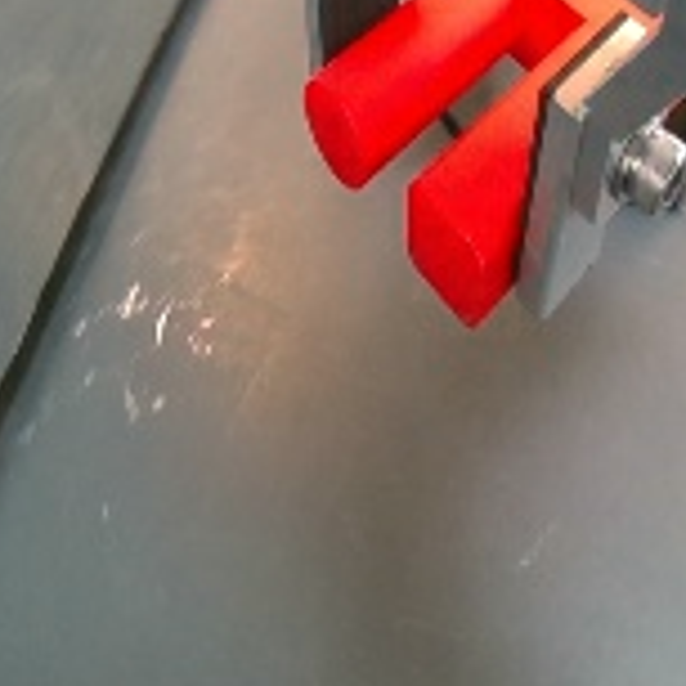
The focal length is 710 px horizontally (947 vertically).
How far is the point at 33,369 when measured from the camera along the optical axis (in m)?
0.252

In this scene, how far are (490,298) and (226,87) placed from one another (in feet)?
0.690

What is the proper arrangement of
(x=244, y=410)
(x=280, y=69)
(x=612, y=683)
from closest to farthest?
(x=612, y=683) → (x=244, y=410) → (x=280, y=69)

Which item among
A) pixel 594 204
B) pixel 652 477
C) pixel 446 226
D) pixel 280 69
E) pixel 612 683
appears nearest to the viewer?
pixel 594 204

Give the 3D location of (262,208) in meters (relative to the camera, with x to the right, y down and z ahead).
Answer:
(-0.031, -0.040, 0.279)

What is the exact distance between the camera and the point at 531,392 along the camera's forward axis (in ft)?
0.764

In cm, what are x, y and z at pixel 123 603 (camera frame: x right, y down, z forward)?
(-6.4, 5.7, 21.2)

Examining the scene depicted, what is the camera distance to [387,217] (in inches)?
10.70

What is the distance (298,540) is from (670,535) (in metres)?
0.113

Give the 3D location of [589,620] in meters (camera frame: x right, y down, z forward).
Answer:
(0.071, 0.060, 0.198)

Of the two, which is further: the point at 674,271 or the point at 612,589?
the point at 674,271

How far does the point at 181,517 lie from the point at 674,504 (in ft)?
0.501

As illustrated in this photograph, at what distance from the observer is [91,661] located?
0.674ft

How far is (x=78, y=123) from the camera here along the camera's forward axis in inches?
10.92

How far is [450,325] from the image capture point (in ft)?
0.812

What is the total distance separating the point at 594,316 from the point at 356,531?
4.05 inches

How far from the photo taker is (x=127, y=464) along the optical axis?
23.3 centimetres

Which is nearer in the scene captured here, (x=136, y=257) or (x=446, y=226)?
(x=446, y=226)

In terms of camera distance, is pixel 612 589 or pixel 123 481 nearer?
pixel 612 589

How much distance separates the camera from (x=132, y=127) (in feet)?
1.002

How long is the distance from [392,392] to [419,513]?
3.4 centimetres

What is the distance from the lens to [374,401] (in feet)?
0.774

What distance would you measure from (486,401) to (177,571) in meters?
0.105
